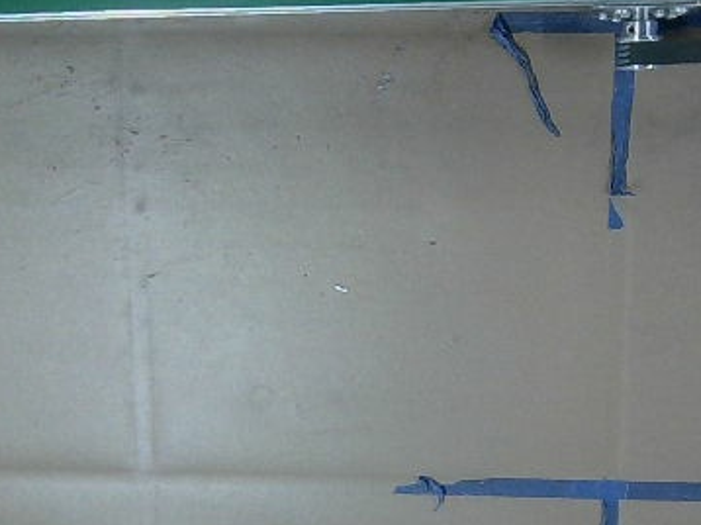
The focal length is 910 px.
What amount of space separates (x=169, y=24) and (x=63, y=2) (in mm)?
72

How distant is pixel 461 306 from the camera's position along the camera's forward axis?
46.1cm

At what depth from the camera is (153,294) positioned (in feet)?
1.589

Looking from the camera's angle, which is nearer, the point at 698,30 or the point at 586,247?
the point at 698,30

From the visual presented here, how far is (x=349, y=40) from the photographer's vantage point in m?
0.445

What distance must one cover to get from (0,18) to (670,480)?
1.264ft

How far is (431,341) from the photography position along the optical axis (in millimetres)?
466

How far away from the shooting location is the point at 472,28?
0.434 metres

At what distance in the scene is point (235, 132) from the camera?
46.2 cm

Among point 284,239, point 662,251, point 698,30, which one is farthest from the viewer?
point 284,239

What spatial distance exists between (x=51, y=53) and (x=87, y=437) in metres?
0.200

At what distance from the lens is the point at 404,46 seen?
441 mm

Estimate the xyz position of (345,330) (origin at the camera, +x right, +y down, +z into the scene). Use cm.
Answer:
(-0.2, 3.5, 47.2)

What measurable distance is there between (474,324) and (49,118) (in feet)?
0.782

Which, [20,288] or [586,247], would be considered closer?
[586,247]

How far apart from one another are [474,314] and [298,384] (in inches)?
3.91

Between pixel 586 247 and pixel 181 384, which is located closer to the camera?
pixel 586 247

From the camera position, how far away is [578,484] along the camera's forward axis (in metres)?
0.468

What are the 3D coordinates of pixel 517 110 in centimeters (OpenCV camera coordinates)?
(8.2, -7.5, 43.8)

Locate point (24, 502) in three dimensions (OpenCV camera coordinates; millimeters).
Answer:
(-174, 129, 517)

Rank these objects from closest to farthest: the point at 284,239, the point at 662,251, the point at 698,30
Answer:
the point at 698,30 → the point at 662,251 → the point at 284,239

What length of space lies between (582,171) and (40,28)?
10.96 inches

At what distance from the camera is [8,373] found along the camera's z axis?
0.505 m
